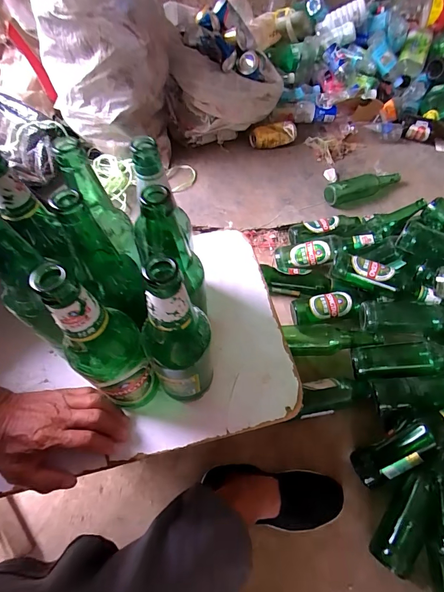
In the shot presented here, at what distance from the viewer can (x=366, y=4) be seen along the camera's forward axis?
1152 mm

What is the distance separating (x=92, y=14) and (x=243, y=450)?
95.4cm

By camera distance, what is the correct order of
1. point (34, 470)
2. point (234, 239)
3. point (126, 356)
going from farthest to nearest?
point (234, 239) → point (34, 470) → point (126, 356)

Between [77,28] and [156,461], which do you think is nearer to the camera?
[156,461]

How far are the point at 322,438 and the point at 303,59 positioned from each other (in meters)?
1.21

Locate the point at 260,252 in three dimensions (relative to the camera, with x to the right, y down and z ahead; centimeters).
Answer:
(10.9, -12.4, 92.7)

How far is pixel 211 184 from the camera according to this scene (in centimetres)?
101.2

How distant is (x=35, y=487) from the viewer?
0.38 meters

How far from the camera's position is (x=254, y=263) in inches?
21.58

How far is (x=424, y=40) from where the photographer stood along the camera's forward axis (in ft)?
3.66

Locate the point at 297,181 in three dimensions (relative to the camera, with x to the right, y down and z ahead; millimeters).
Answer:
(242, -363, 1036)

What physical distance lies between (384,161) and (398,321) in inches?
24.08

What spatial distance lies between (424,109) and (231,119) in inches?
28.15

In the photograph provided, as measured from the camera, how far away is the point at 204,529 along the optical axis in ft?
1.43

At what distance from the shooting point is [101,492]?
63.3 centimetres

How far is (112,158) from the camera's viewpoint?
3.144 ft

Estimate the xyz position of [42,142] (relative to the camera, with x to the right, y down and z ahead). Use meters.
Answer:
(-0.500, -0.433, 0.941)

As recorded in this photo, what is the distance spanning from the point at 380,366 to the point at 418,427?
4.89 inches

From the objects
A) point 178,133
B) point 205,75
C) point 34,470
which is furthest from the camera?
point 178,133

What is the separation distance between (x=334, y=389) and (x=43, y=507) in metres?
0.58

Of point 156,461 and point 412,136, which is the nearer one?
point 156,461

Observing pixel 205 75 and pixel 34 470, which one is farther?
pixel 205 75

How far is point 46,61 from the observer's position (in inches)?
32.51
